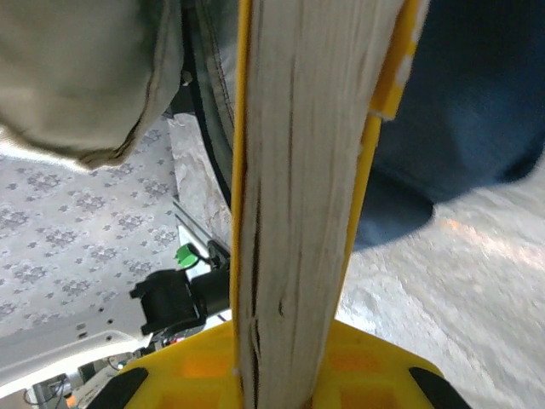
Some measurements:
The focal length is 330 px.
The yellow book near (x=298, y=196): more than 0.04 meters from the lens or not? yes
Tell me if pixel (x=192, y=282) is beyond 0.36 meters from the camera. yes
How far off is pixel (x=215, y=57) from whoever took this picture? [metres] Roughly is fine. Its depth is about 0.31 meters.
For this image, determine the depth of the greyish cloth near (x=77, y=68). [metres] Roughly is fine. Close to 0.17 meters.
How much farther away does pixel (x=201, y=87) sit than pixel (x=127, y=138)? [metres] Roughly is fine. 0.10 meters, approximately.
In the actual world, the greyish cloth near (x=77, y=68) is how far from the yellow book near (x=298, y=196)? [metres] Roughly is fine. Looks like 0.17 meters.
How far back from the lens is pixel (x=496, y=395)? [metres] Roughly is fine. Maybe 0.19 meters.
